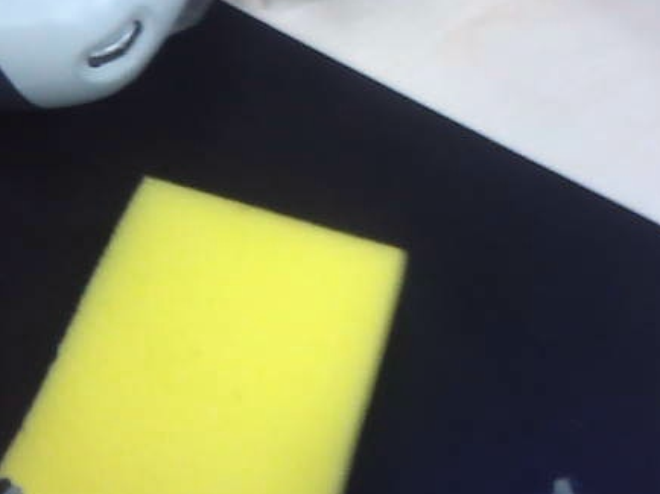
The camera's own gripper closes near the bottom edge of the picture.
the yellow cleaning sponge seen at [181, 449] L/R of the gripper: Left.
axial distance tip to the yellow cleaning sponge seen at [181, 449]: 3 centimeters.
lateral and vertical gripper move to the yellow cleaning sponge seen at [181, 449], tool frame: Left: 3 centimeters and down: 3 centimeters.
